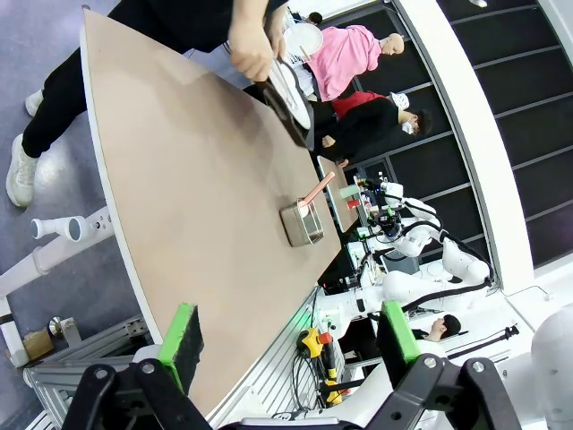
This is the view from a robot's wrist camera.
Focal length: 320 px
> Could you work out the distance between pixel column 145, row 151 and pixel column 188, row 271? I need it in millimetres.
It comes to 176mm.
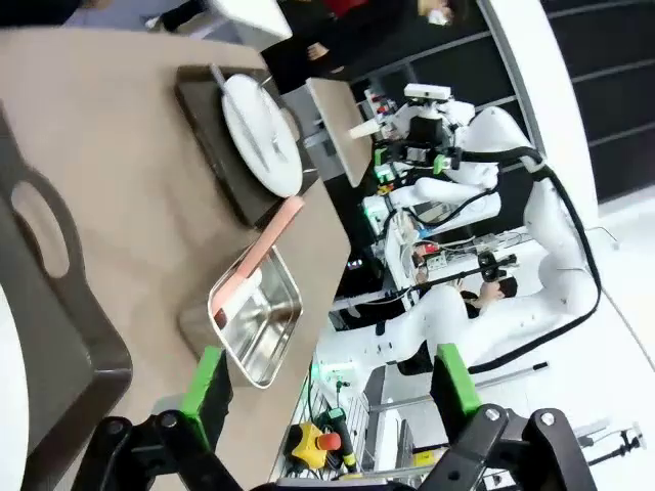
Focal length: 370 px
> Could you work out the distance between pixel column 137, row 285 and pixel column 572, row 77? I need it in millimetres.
It comes to 4727mm.
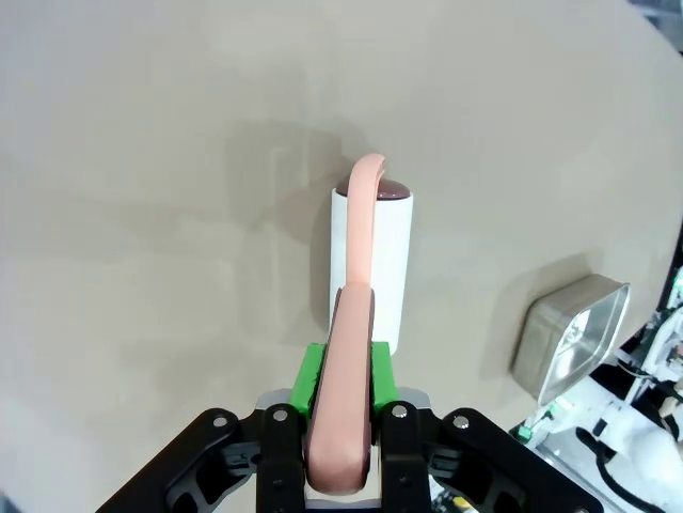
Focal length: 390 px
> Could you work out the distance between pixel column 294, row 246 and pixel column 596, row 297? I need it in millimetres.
It comes to 337mm.
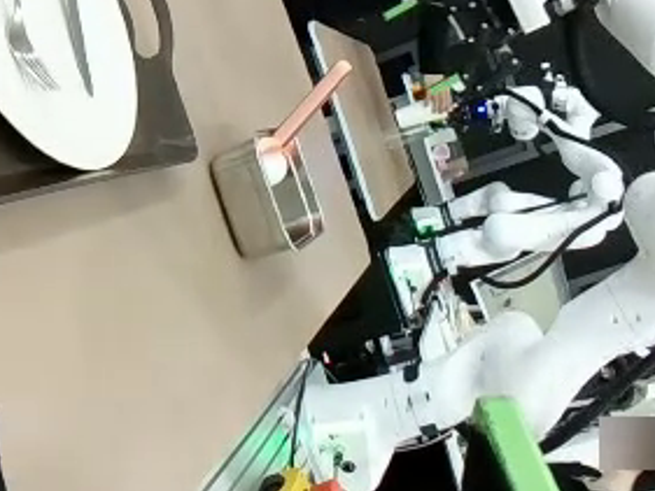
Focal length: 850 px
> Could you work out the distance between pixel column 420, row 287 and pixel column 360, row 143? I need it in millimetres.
It comes to 462mm.
